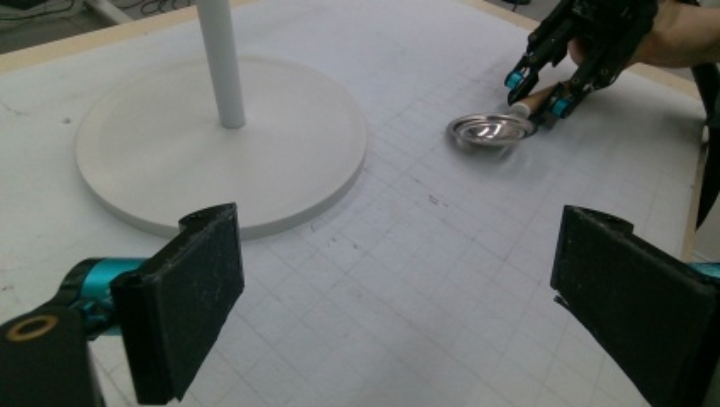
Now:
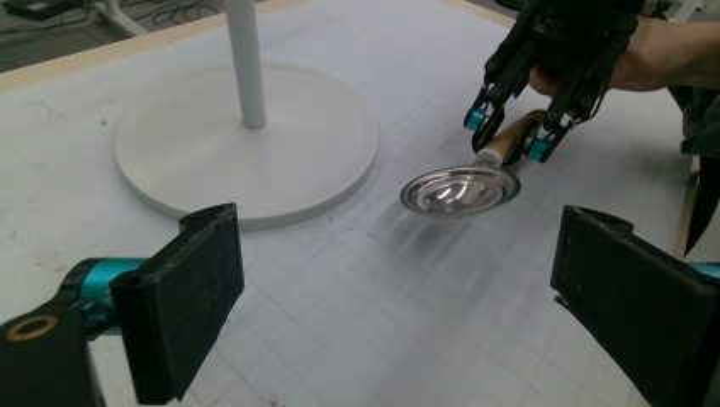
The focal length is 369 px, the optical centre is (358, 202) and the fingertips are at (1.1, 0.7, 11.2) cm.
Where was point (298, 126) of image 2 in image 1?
[279, 125]
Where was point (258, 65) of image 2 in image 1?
[235, 57]
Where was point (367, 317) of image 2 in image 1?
[352, 339]
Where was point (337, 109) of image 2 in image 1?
[322, 106]
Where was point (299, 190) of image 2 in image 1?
[279, 197]
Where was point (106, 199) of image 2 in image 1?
[64, 207]
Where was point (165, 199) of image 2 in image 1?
[130, 207]
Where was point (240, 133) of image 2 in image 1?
[216, 133]
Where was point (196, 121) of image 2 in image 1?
[168, 119]
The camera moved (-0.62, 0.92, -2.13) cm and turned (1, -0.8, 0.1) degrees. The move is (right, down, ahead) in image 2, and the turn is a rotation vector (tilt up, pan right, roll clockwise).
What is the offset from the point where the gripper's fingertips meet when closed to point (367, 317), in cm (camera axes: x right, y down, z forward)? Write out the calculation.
Match in image 1: (352, 339)
Lens distortion: small
Without the rotation = (352, 339) rotated by (-1, 0.8, -0.1) degrees = (357, 346)
Disparity in y = 346 − 317 = 29 px
Pixels from centre = 346 − 202 = 144 px
Depth = (focal length × move down − pixels from centre × move ahead) / disparity = (369 × 0.92 − 144 × (-2.13)) / 29 = (339.48 − (-306.72)) / 29 = 646.2 / 29 = 22.3 cm
Right of the camera = (x − centre x) × depth / focal length = (367 − 358) × 22.3 / 369 = 0.5 cm
Down from the camera = (y − centre y) × depth / focal length = (317 − 202) × 22.3 / 369 = 6.9 cm
Offset = (right, down, depth) − fingertips = (0.5, 6.9, 22.3) − (1.1, 0.7, 11.2) = (-0.6, 6.2, 11.1) cm
Between the fingers? no
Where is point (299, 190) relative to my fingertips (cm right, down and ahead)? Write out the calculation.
Match in image 1: (279, 197)
Lens distortion: small
Without the rotation = (279, 197) rotated by (-1, 0.8, -0.1) degrees = (284, 204)
Disparity in x = 284 − 299 = -15 px
Pixels from centre = 284 − 358 = -74 px
Depth = (focal length × move right − pixels from centre × move ahead) / disparity = (369 × (-0.62) − (-74) × (-2.13)) / (-15) = (-228.78 − 157.62) / (-15) = -386.4 / (-15) = 25.8 cm
Right of the camera = (x − centre x) × depth / focal length = (299 − 358) × 25.8 / 369 = -4.1 cm
Down from the camera = (y − centre y) × depth / focal length = (190 − 202) × 25.8 / 369 = -0.8 cm
Offset = (right, down, depth) − fingertips = (-4.1, -0.8, 25.8) − (1.1, 0.7, 11.2) = (-5.2, -1.5, 14.6) cm
Between the fingers? no
